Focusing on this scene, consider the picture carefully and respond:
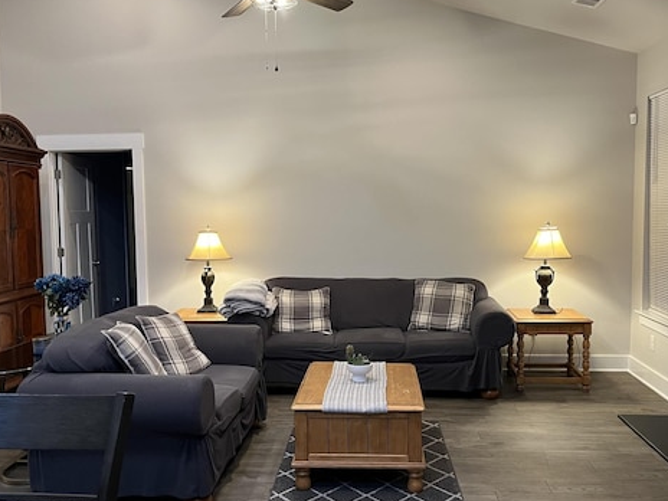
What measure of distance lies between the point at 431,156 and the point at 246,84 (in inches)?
68.8

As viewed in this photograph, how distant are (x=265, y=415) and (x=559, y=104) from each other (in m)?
3.61

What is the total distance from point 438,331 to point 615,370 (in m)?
1.73

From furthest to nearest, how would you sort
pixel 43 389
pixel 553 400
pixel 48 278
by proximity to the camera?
pixel 553 400 → pixel 48 278 → pixel 43 389

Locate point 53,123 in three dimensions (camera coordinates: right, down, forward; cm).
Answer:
(-253, -115, 600)

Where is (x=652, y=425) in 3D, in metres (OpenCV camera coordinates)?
(2.07, 1.14, 4.32)

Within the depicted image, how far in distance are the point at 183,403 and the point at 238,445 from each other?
0.83 metres

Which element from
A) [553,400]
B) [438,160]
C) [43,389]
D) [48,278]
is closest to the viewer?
[43,389]

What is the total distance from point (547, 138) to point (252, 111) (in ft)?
8.48

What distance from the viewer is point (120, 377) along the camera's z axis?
10.3 ft

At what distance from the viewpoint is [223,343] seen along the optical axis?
14.0 feet

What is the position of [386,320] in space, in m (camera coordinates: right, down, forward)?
(0.44, 0.59, 5.58)

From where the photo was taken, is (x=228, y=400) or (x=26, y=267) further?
(x=26, y=267)

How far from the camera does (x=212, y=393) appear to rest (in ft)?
10.3

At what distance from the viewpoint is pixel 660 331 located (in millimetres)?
5150

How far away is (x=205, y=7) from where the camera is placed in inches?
231

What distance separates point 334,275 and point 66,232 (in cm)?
258

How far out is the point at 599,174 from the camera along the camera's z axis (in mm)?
5750

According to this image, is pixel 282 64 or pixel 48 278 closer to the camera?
pixel 48 278

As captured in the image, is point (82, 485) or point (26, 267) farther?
point (26, 267)

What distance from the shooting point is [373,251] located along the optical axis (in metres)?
5.94

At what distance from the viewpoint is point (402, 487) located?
342cm

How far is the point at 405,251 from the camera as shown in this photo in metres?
5.92
